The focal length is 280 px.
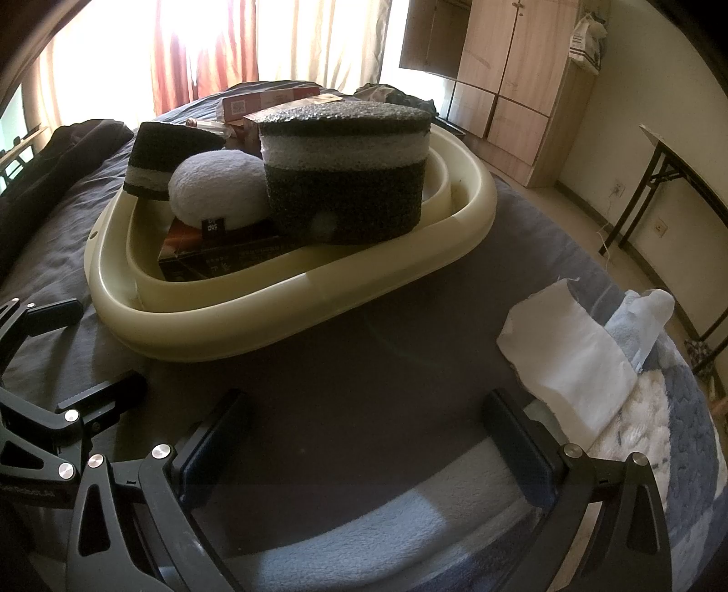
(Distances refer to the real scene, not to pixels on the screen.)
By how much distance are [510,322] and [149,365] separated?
0.725 ft

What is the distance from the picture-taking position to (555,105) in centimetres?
84.9

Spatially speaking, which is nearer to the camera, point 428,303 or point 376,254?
point 376,254

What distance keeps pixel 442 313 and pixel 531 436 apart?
9.2 cm

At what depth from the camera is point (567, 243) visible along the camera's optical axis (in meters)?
0.221

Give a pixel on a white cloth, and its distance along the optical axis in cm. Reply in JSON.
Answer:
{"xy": [569, 364], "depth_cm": 14.0}

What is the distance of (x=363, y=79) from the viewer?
1.295m

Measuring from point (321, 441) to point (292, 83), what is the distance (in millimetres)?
682

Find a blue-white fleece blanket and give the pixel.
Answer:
(655, 437)

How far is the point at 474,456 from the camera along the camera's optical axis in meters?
0.112

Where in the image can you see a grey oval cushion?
(219, 191)

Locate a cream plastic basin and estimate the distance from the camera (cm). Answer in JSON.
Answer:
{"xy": [282, 314], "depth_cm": 8.6}

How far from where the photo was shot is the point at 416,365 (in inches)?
5.53

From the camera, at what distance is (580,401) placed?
0.124m

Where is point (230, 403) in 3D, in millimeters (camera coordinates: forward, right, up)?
(101, -55, -39)

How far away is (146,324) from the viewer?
2.99 inches

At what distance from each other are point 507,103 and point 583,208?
2.667 feet

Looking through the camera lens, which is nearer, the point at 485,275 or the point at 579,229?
the point at 485,275

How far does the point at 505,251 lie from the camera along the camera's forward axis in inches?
7.88

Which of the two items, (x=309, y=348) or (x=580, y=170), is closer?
(x=309, y=348)

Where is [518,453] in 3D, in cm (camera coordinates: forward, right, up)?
(8.5, 6.0, -5.6)
